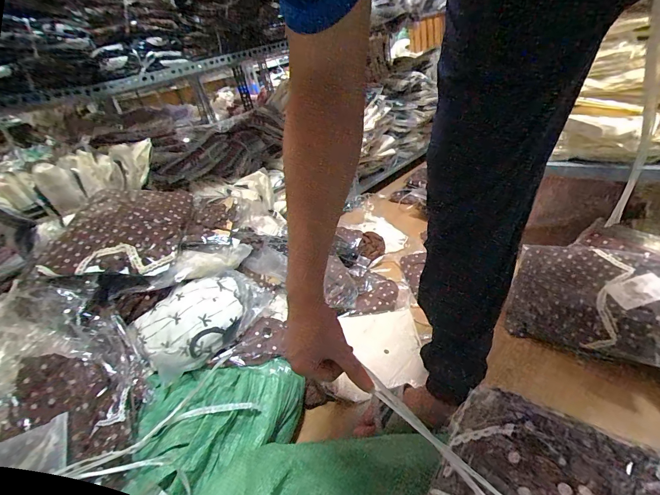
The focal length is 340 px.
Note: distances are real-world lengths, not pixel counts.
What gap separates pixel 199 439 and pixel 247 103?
1640 millimetres

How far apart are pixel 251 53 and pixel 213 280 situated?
0.812 metres

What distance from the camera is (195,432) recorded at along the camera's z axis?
53.3cm

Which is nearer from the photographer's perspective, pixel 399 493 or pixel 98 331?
pixel 399 493

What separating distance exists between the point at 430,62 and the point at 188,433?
2.199 metres

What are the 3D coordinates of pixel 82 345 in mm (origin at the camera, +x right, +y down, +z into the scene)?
(-441, 174, 602)

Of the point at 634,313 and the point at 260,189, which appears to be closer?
the point at 634,313

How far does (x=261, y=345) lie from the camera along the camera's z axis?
65.5 centimetres

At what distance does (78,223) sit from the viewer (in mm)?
754

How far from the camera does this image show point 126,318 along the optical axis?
0.666 m

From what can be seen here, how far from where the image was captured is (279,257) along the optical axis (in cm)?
79.8

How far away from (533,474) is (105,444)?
570mm

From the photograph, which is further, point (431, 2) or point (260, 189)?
point (431, 2)

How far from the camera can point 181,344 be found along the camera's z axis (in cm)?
60.4

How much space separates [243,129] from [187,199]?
78.5 cm

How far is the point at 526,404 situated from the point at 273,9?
1.290 m

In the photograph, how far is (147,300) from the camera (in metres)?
0.670

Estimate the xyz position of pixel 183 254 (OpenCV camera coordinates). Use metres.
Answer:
(-0.306, 0.015, 0.710)

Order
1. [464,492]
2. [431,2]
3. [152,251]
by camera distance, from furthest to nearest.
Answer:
[431,2] → [152,251] → [464,492]

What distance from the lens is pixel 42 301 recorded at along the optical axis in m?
0.601

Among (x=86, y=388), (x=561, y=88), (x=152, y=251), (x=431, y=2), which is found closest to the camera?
(x=561, y=88)

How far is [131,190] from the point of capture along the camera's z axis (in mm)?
908

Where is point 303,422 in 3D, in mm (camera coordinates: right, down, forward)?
(-56, 369, 713)
